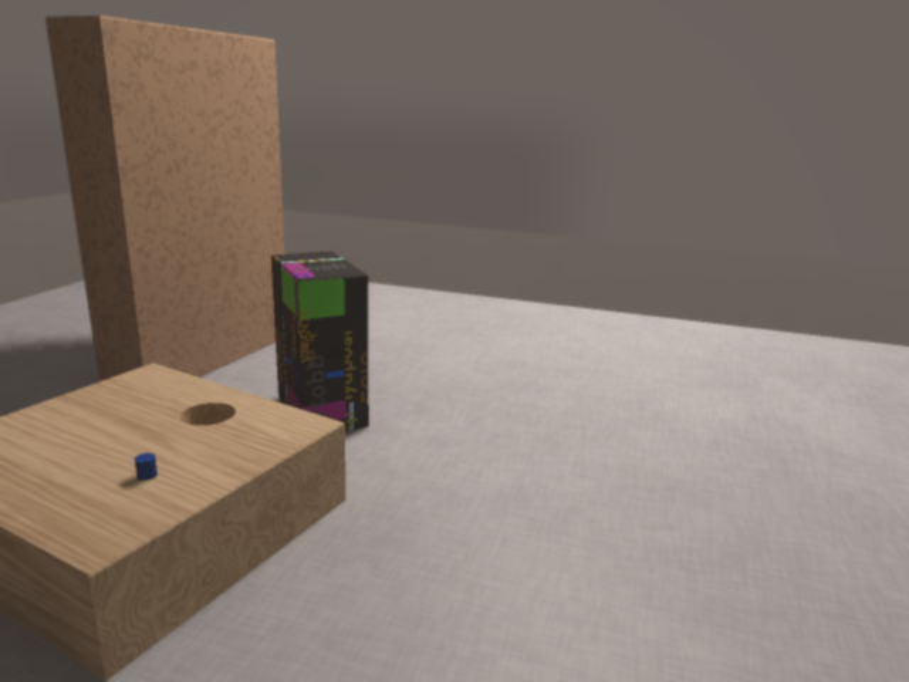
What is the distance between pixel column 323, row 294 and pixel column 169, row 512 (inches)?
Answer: 4.7
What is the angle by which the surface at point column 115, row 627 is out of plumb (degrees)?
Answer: 0
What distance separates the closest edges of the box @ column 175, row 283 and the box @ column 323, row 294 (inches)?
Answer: 2.0
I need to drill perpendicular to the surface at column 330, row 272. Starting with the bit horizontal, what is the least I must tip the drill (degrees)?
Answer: 88
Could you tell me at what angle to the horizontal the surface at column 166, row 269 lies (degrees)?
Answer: 90
